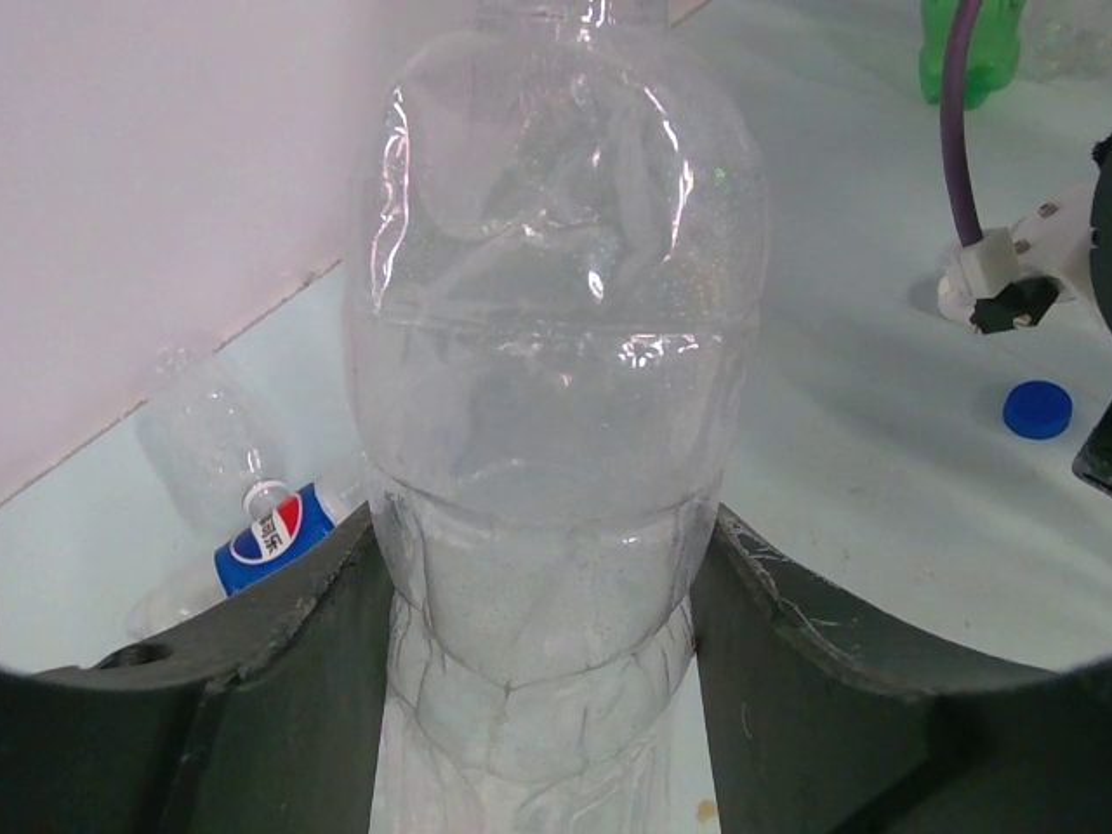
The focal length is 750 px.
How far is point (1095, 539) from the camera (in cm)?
35.0
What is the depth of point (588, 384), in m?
0.090
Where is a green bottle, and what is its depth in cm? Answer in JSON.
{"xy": [991, 77], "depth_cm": 50.3}
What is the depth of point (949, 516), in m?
0.378
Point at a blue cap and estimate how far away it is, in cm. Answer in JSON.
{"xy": [1038, 403], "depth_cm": 38.4}
